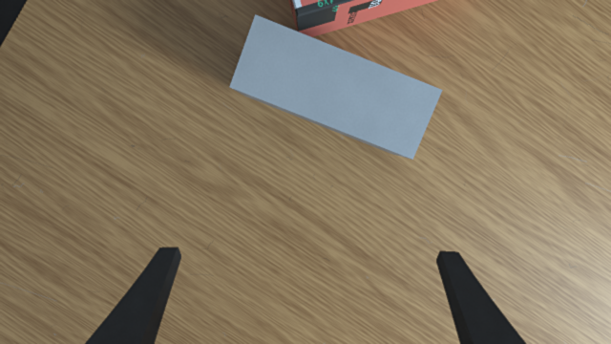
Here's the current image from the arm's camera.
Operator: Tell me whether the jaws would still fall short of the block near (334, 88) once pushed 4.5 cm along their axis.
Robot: yes
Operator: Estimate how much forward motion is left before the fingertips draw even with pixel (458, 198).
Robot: 7.9 cm
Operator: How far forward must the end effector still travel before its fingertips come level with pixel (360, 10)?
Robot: 11.6 cm
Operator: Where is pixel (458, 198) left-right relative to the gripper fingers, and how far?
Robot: right 9.3 cm
